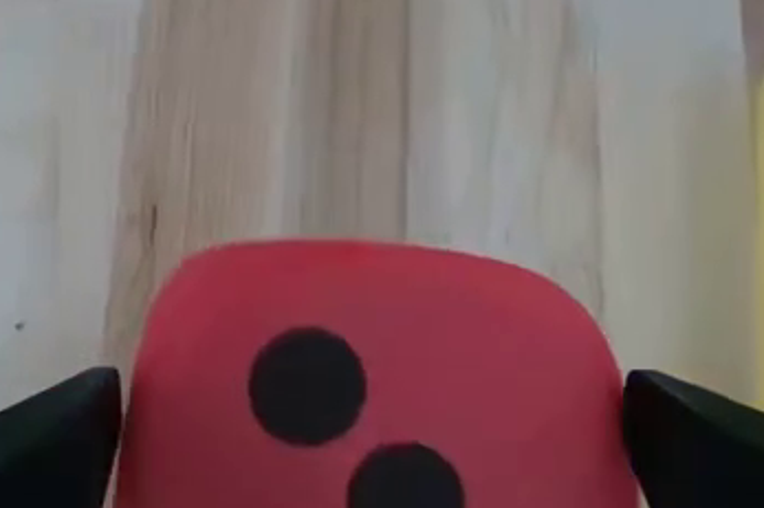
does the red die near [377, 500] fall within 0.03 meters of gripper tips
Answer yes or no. Yes
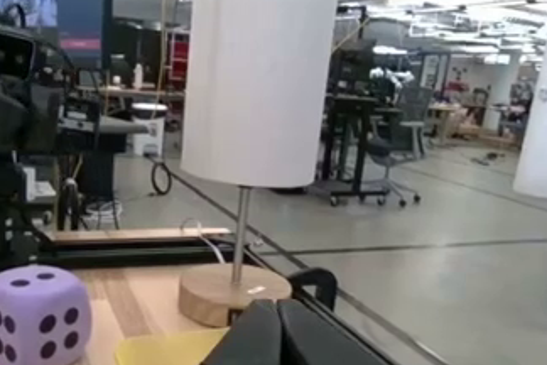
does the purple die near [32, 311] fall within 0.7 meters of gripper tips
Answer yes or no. Yes
